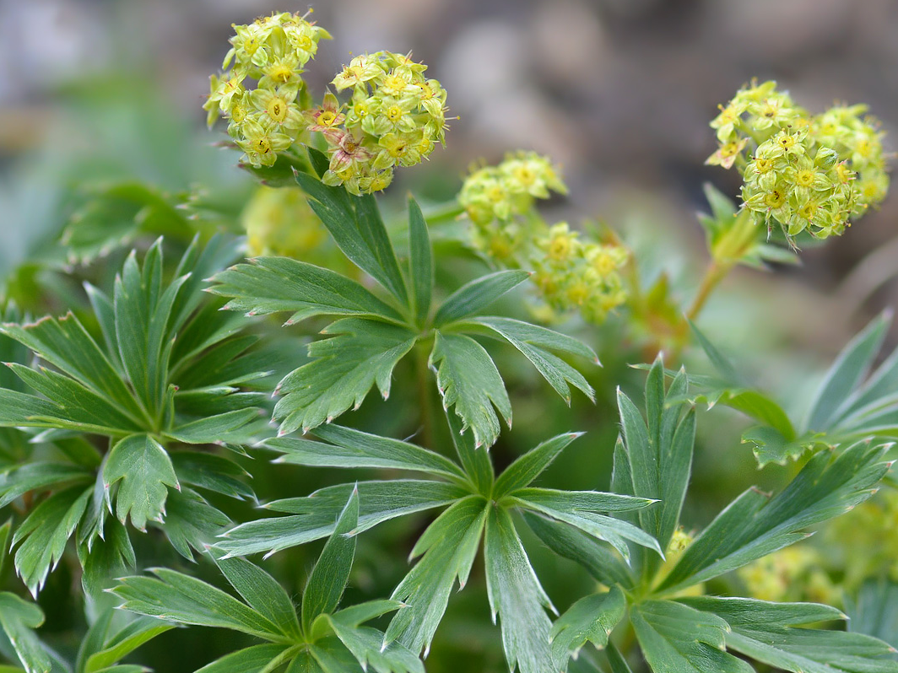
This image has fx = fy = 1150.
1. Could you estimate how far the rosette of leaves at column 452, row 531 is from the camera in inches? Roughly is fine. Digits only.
4
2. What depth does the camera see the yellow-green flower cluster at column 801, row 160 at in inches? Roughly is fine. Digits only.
4
